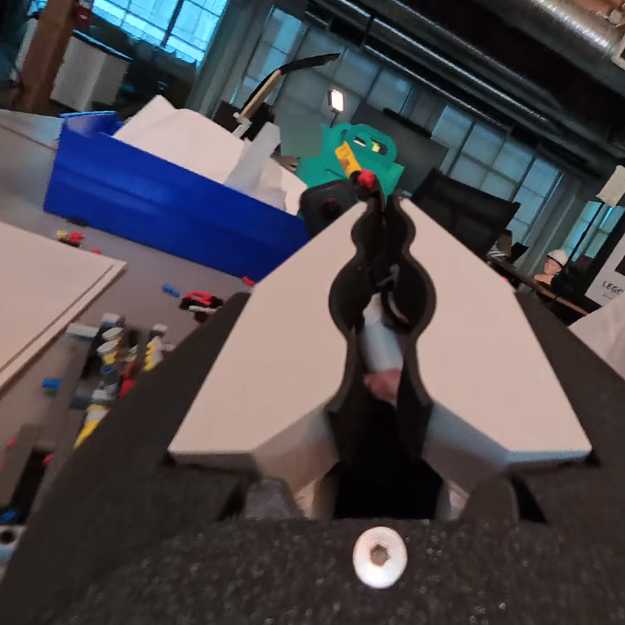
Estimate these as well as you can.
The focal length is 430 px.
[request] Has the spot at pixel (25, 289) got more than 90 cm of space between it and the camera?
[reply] no
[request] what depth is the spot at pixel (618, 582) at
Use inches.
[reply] 1.8
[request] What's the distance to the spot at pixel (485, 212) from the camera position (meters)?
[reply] 1.316
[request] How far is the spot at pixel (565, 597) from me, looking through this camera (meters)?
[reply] 0.047
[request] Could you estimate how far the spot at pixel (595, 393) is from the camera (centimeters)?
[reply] 6.9
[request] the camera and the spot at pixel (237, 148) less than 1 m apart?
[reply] yes
